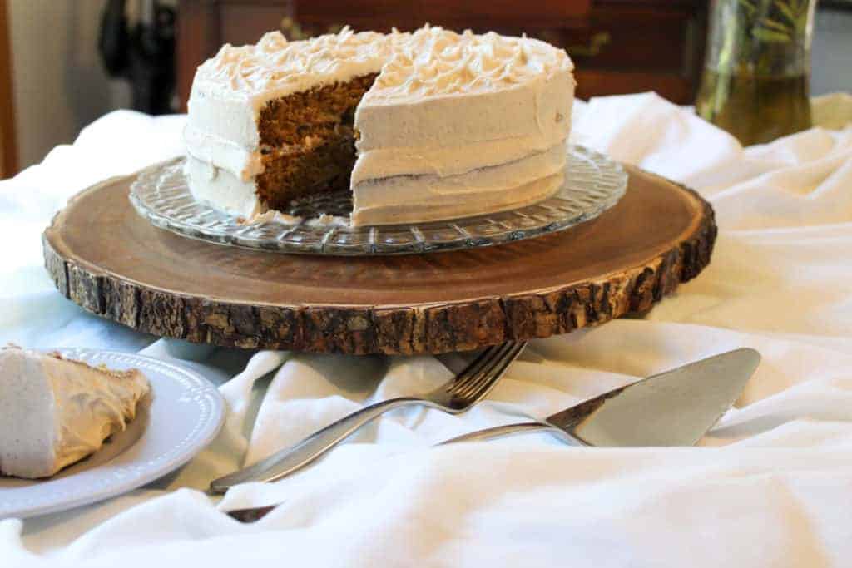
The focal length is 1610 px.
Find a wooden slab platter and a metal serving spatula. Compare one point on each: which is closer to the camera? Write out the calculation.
Wooden slab platter: at (376, 284), depth ≈ 87.4 cm
Metal serving spatula: at (632, 409), depth ≈ 77.6 cm
Comparison: 77.6 < 87.4
Answer: metal serving spatula
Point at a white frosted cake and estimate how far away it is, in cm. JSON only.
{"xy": [383, 125], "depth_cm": 97.8}
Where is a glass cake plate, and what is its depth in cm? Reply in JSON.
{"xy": [342, 238], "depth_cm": 93.1}
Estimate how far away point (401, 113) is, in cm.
97.5
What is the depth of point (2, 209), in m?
1.071
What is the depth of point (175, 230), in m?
0.953
